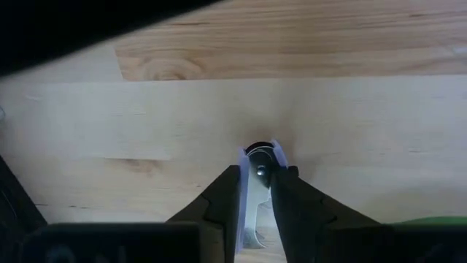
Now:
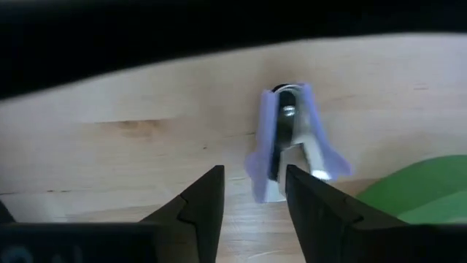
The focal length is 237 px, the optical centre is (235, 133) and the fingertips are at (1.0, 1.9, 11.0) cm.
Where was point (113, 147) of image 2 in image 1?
[120, 178]
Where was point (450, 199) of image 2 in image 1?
out of view
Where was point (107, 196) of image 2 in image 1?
[117, 215]
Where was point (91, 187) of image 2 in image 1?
[104, 207]
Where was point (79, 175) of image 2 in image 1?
[94, 197]
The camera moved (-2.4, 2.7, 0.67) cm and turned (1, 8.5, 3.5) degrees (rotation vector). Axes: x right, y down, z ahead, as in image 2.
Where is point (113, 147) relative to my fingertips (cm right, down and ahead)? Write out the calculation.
Same point in image 1: (120, 178)
Lens distortion: small
With the camera's turn undone = (120, 178) rotated by (-1, -8.5, -3.5) degrees = (76, 195)
Parallax in y = 195 − 147 = 48 px
Pixels from centre = 195 − 133 = 62 px
Depth = (focal length × move down − pixels from centre × move ahead) / parallax = (237 × 2.7 − 62 × 0.67) / 48 = (639.9 − 41.54) / 48 = 598.36 / 48 = 12.5 cm
Right of the camera = (x − centre x) × depth / focal length = (113 − 235) × 12.5 / 237 = -6.4 cm
Down from the camera = (y − centre y) × depth / focal length = (147 − 133) × 12.5 / 237 = 0.7 cm
From the fingertips = (right, down, depth) − fingertips = (-6.4, 0.7, 12.5) − (1.0, 1.9, 11.0) = (-7.4, -1.2, 1.5) cm
Would closing now pinch that exact spot? no
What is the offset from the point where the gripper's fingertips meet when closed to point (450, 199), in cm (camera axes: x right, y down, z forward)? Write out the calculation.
Same point in image 1: out of view, so can't triangulate
Estimated depth ≈ 11.2 cm
Right of the camera = (x − centre x) × depth / focal length = (450 − 235) × 11.2 / 237 = 10.2 cm
Down from the camera = (y − centre y) × depth / focal length = (199 − 133) × 11.2 / 237 = 3.1 cm
From the fingertips = (right, down, depth) − fingertips = (10.2, 3.1, 11.2) − (1.0, 1.9, 11.0) = (9.2, 1.2, 0.2) cm
Would closing now pinch that exact spot? no
